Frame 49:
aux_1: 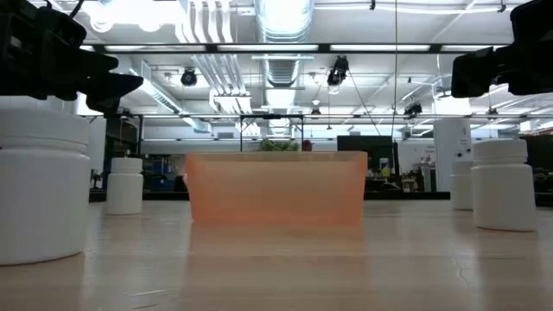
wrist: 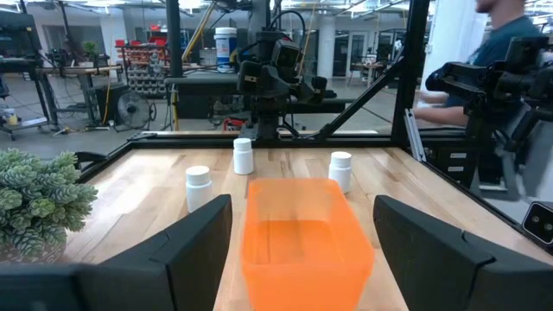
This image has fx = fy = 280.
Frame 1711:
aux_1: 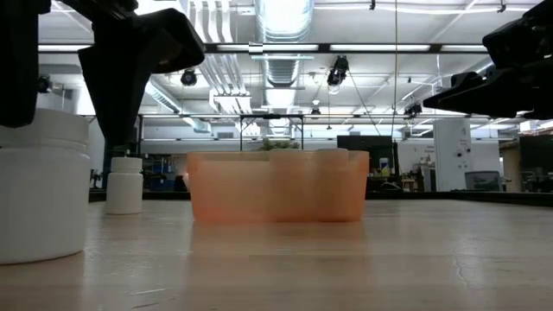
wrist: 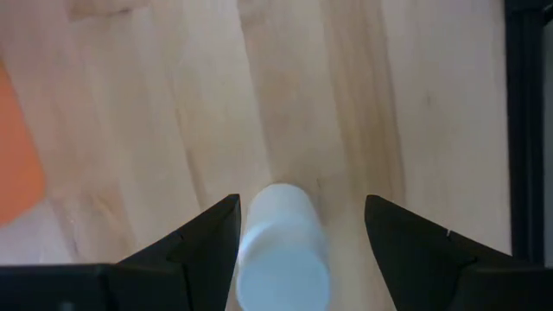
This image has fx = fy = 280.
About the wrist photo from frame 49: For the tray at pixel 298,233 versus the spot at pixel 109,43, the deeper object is the spot at pixel 109,43.
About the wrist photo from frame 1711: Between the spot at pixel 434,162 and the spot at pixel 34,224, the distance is one foot.
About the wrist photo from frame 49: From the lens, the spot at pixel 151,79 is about twelve feet away.
